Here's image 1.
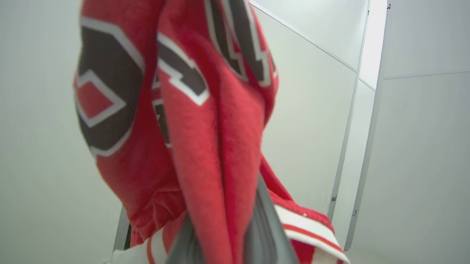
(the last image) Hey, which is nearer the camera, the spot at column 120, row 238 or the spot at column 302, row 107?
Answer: The spot at column 120, row 238.
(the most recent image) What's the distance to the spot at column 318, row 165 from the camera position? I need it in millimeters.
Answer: ~963 mm.
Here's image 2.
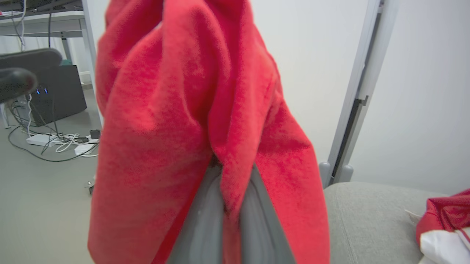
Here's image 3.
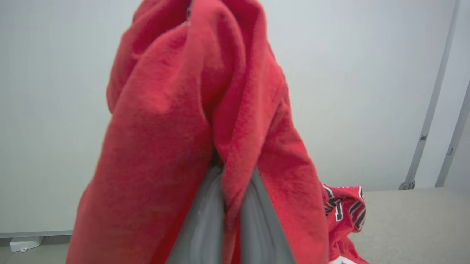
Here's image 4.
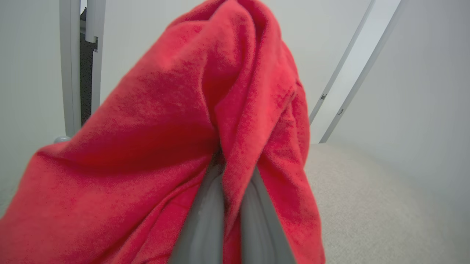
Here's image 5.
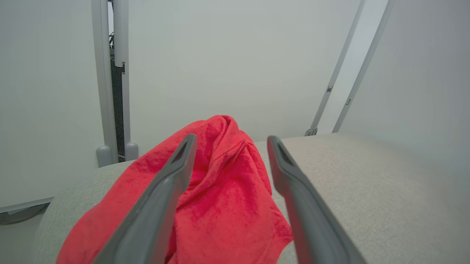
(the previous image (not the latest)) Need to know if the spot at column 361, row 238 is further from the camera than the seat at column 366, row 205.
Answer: No.
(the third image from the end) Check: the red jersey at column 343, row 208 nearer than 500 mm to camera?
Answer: Yes.
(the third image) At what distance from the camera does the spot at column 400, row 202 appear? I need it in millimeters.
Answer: ~462 mm.
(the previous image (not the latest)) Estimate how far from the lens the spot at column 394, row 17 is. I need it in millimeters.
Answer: ~680 mm.
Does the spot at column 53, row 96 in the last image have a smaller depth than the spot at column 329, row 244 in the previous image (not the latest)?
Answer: No.
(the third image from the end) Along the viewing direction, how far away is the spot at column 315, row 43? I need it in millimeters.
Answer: ~662 mm.
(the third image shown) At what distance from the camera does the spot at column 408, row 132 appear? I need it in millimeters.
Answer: ~896 mm.
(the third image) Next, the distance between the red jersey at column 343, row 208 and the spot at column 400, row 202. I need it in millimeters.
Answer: ~386 mm.
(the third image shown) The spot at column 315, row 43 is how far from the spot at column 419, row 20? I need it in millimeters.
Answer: ~542 mm.
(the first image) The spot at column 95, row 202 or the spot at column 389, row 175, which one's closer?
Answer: The spot at column 95, row 202.
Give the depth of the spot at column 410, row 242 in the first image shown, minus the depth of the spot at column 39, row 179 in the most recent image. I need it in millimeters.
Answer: 209 mm.
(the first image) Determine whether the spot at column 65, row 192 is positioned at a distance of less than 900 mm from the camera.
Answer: Yes.
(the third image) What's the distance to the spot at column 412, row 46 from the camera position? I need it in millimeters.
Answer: ~759 mm.
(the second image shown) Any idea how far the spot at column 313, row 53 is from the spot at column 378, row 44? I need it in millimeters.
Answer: ~178 mm.
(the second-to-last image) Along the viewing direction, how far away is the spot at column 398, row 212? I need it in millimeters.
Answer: ~366 mm.
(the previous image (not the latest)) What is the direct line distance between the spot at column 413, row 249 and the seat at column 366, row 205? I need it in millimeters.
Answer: ~95 mm.
